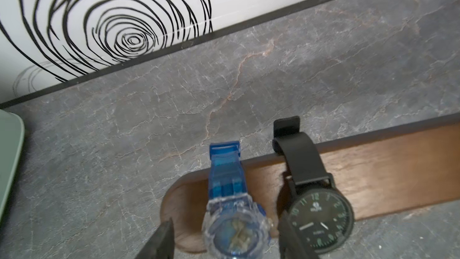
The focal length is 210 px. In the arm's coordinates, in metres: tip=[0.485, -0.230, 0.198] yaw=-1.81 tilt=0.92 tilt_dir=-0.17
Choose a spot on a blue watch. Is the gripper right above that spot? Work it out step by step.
Blue watch: pixel (234, 233)
Where the gripper would land: (228, 228)
Error right in the picture ≈ 0.003 m
Error up in the picture ≈ -0.002 m
Picture right, in the arm's axes = (cos(yaw), sin(yaw)) = (cos(-1.81), sin(-1.81)) = (-0.237, -0.972)
Picture up, in the arm's axes = (-sin(yaw), cos(yaw)) = (0.972, -0.237)
Move = error right × picture right + error up × picture up = 0.003 × (-0.237, -0.972) + (-0.002) × (0.972, -0.237) = (-0.003, -0.002) m
Target = tip + move = (0.485, -0.230) + (-0.003, -0.002) = (0.482, -0.232) m
Length of the move = √((-0.003)² + (-0.002)²) = 0.004 m
Lined up (within 0.02 m)? 0.004 < 0.02, so yes
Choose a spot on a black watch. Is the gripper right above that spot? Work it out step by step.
Black watch: pixel (320, 224)
Where the gripper would land: (228, 228)
Error right in the picture ≈ 0.052 m
Error up in the picture ≈ 0.001 m
Picture right, in the arm's axes = (cos(yaw), sin(yaw)) = (cos(-1.81), sin(-1.81)) = (-0.237, -0.972)
Picture up, in the arm's axes = (-sin(yaw), cos(yaw)) = (0.972, -0.237)
Move = error right × picture right + error up × picture up = 0.052 × (-0.237, -0.972) + 0.001 × (0.972, -0.237) = (-0.011, -0.051) m
Target = tip + move = (0.485, -0.230) + (-0.011, -0.051) = (0.474, -0.281) m
Length of the move = √((-0.011)² + (-0.051)²) = 0.052 m
Lined up (within 0.02 m)? 0.052 ≥ 0.02, so no
